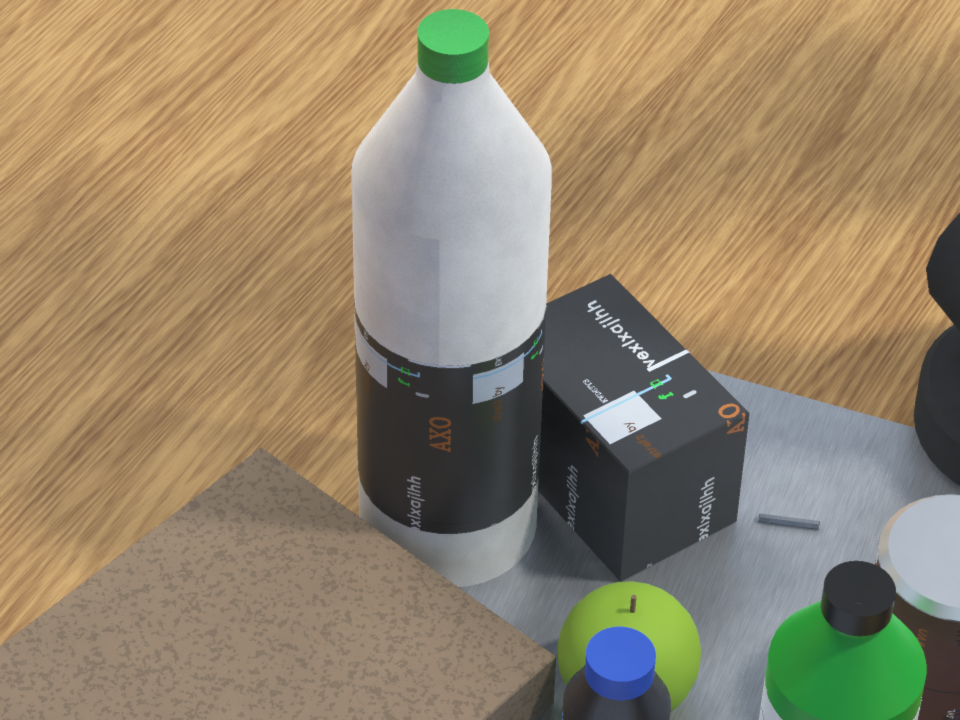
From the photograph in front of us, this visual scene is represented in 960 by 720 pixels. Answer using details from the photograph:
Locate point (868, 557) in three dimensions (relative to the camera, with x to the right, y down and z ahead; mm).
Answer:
(191, 97, 1422)

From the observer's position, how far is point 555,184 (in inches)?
63.32

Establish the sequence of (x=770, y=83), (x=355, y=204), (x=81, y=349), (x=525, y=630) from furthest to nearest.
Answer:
(x=770, y=83)
(x=81, y=349)
(x=525, y=630)
(x=355, y=204)

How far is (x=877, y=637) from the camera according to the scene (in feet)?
3.950

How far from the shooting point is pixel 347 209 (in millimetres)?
1592

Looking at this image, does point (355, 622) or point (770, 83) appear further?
point (770, 83)

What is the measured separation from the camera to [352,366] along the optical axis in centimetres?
150.8

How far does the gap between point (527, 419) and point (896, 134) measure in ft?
1.302

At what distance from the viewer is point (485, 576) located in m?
1.404

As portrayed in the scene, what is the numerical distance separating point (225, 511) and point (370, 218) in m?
0.205

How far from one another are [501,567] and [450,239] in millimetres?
229

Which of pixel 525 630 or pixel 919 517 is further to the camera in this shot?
pixel 525 630

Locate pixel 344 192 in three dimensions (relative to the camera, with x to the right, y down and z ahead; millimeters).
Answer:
(-75, -93, 1601)

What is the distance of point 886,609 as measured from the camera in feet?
3.906

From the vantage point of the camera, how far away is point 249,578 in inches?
53.51

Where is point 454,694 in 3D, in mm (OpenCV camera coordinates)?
(-12, 152, 1313)

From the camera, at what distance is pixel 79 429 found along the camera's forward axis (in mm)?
1474

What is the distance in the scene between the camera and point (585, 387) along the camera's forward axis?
138.8 centimetres

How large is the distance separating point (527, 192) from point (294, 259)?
33.9cm

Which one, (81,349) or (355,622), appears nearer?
(355,622)

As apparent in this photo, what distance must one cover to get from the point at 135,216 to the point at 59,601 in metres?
0.305

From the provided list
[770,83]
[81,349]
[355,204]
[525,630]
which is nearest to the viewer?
[355,204]

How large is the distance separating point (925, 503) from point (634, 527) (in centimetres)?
15.2
